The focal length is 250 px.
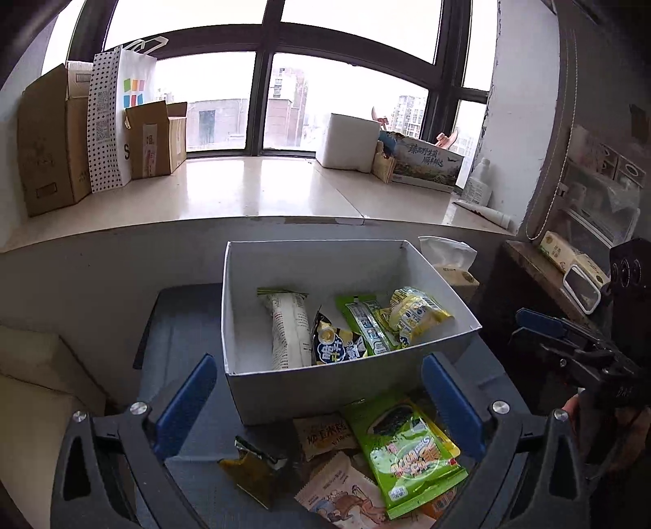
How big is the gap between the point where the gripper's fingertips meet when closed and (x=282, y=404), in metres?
0.134

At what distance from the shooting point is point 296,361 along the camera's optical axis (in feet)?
0.917

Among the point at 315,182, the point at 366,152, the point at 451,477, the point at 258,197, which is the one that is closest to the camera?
the point at 451,477

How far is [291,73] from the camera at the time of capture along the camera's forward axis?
648mm

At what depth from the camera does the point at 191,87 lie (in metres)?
0.576

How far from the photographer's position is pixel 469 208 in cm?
66.4

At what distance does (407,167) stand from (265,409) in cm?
75.9

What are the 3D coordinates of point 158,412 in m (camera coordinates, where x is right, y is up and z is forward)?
(-0.054, -0.044, 0.062)

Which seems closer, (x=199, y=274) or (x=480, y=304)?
(x=199, y=274)

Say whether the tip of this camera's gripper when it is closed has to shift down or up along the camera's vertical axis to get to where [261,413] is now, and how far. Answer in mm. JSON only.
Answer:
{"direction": "down", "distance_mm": 102}

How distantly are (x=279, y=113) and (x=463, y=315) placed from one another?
0.860m

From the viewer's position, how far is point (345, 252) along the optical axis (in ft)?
1.259

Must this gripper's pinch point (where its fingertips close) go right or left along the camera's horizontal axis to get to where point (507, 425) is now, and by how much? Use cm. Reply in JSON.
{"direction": "right", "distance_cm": 5.9}

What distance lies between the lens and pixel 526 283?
2.593 ft

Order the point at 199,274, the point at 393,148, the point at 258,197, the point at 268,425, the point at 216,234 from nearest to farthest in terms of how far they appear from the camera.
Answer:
the point at 268,425 < the point at 216,234 < the point at 199,274 < the point at 258,197 < the point at 393,148

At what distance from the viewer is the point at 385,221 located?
44.7cm

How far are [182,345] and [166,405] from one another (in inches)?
11.53

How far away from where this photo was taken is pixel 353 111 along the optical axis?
2.624ft

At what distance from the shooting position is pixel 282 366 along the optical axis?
0.270 meters

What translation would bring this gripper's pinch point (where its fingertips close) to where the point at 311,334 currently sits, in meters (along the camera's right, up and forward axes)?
(-0.012, -0.032, 0.186)

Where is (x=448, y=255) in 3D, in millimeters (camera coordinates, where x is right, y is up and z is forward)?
(235, 50, 416)

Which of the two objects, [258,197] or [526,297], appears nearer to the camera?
[258,197]

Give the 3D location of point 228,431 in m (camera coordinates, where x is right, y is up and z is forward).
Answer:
(-0.106, -0.171, 0.236)

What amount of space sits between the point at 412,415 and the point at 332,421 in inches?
3.56

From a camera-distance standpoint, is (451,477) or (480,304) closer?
(451,477)

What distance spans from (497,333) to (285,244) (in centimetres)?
118.0

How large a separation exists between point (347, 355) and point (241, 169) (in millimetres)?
563
